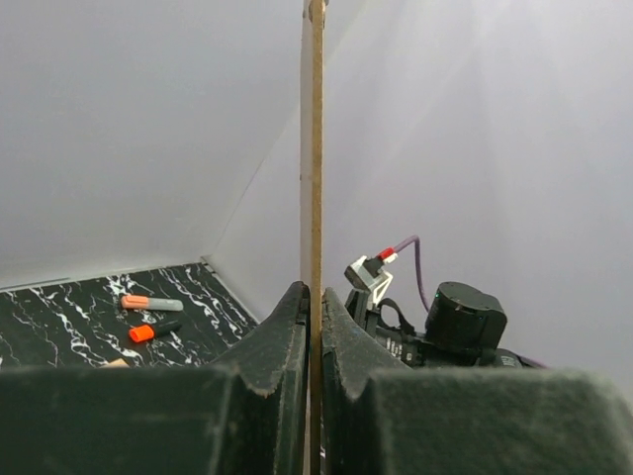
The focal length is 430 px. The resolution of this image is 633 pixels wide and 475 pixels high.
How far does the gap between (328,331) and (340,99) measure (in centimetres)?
84.1

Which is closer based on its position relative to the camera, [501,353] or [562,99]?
[501,353]

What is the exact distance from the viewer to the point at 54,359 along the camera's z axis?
609 mm

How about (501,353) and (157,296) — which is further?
(157,296)

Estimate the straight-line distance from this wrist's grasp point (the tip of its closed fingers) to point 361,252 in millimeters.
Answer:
745

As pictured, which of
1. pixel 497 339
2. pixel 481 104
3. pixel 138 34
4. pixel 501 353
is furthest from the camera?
pixel 481 104

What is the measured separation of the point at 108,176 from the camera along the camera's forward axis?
686 mm

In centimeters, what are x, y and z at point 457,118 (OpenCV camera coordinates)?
(25.7, -21.6, 77.4)

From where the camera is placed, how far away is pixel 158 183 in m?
0.784

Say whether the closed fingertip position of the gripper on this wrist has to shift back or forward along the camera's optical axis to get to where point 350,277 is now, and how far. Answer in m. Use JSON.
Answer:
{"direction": "forward", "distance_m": 0.331}

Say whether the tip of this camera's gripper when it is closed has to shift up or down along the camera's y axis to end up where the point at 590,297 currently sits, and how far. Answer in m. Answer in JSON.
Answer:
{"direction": "down", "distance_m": 0.080}

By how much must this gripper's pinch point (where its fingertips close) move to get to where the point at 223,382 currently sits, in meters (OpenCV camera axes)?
(-0.007, -0.007, -0.114)

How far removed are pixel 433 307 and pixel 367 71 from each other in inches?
22.62

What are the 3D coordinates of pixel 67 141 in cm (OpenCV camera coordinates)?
(-34.5, -13.4, 59.4)

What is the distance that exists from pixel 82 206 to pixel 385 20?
2.104ft

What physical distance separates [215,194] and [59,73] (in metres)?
0.438

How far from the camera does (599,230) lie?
2.234 ft

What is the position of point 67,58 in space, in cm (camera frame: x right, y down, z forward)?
(-30.4, -21.8, 52.2)

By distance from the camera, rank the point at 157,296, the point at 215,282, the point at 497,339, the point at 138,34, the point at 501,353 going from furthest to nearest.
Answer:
the point at 215,282 > the point at 157,296 > the point at 138,34 > the point at 501,353 > the point at 497,339

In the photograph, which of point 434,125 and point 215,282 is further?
point 215,282

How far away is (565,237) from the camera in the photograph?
707mm

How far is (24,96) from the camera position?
1.682 ft

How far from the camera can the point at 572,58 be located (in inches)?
26.78

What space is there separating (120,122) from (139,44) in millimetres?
121

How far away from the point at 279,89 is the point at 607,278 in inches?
26.93

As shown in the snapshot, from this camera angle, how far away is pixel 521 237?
74.1 cm

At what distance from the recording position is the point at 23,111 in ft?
1.715
